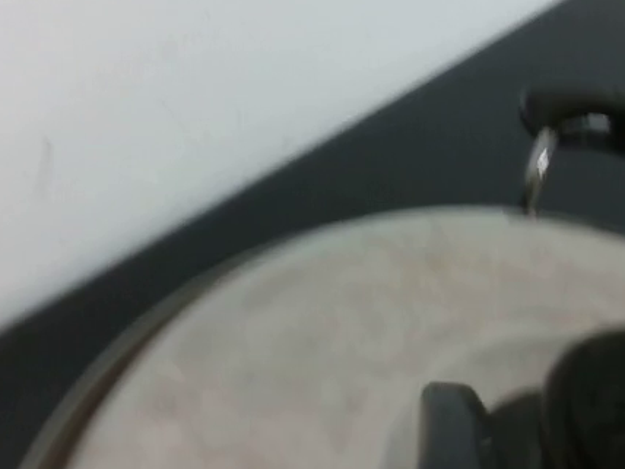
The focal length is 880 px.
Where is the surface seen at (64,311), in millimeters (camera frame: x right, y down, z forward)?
(-119, 37, 426)

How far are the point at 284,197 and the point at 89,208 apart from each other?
109mm

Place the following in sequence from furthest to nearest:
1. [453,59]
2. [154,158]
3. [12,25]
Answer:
[453,59] → [154,158] → [12,25]

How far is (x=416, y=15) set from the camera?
1.687 feet

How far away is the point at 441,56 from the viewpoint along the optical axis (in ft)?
1.83

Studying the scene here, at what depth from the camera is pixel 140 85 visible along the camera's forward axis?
402mm

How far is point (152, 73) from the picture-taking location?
0.40 metres

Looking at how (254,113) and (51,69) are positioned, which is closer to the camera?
(51,69)

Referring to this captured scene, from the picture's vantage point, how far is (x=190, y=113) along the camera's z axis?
0.43 metres

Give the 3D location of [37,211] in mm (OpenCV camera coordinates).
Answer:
(-125, -11, 404)

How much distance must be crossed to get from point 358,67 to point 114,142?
0.523 feet

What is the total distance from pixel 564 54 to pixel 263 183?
9.51 inches

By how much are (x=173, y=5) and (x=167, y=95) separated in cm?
4.5

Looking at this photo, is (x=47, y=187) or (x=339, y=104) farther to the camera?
(x=339, y=104)

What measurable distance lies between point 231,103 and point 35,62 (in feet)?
0.37

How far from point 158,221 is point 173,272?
0.108 feet

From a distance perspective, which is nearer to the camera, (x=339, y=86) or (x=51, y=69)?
(x=51, y=69)

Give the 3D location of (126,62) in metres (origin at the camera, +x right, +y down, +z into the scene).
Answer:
(-0.082, -0.076, 0.388)

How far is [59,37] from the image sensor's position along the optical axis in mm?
360

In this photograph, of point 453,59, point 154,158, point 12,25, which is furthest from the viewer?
point 453,59

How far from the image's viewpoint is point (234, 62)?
1.422ft

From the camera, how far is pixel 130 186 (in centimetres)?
43.3

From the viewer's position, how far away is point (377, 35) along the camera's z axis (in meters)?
0.50
